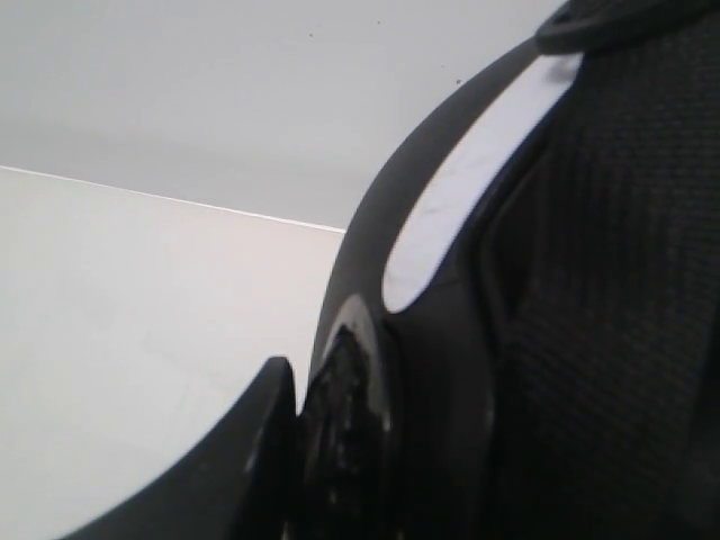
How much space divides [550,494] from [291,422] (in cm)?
4.5

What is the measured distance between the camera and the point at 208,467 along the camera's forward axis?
75 millimetres

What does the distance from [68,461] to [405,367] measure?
550 mm

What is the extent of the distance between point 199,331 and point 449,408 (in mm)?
531

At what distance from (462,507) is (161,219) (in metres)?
0.621

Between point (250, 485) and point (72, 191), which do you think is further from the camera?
point (72, 191)

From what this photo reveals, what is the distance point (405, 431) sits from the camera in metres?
0.079

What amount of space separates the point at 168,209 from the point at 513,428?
62.7cm

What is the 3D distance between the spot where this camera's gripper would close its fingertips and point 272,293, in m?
0.468

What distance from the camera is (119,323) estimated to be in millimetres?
584

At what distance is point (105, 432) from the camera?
533 mm

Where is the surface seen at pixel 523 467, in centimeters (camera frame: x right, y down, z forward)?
(1.9, 2.5, 6.4)

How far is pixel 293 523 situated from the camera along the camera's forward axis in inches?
3.46

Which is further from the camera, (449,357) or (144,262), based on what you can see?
(144,262)

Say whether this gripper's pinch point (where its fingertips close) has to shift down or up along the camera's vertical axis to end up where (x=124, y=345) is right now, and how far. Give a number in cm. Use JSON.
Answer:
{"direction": "down", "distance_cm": 6.9}

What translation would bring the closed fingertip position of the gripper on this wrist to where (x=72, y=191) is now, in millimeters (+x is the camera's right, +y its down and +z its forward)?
(-343, -98, 548)

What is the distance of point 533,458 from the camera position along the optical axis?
63 millimetres

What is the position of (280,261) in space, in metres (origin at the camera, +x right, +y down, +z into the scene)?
(-0.084, 0.017, 0.595)

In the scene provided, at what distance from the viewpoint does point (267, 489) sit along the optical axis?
0.073 meters

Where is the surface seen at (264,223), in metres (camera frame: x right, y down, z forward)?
(-0.105, -0.025, 0.619)

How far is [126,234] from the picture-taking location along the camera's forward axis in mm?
634

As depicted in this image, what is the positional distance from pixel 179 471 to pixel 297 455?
0.079 feet

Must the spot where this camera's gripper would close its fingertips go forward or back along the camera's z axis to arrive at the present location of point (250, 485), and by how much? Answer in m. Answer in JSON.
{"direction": "back", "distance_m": 0.049}

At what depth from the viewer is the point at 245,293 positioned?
58.3cm
